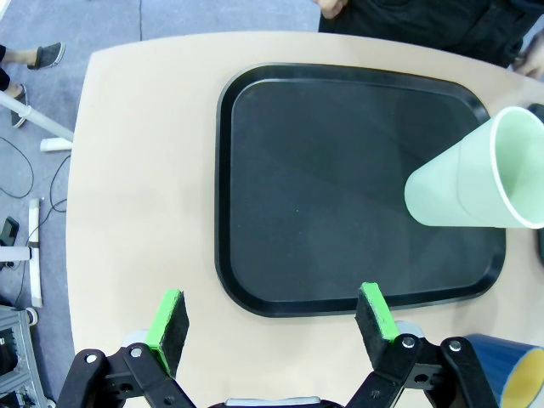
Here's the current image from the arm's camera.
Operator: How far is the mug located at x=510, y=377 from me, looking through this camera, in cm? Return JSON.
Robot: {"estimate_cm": 18.7}
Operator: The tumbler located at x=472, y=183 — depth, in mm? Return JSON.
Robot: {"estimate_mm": 180}
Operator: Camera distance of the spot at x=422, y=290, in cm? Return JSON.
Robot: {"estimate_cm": 30.7}
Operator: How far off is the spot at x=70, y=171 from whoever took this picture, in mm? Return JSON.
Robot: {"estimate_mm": 310}
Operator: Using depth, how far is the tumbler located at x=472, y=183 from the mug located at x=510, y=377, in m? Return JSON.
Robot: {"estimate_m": 0.191}
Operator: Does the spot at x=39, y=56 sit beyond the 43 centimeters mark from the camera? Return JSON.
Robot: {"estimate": true}
